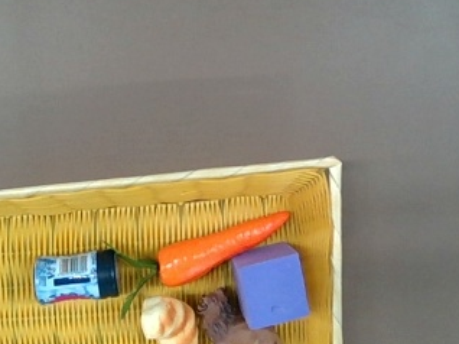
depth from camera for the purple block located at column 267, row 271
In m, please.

It's roughly 0.521 metres from the lens.

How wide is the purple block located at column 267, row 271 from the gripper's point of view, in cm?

It measures about 6.3 centimetres.

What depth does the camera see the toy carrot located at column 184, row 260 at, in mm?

Somewhere near 546 millimetres.

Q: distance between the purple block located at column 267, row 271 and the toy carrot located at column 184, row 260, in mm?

My estimate is 82 millimetres.

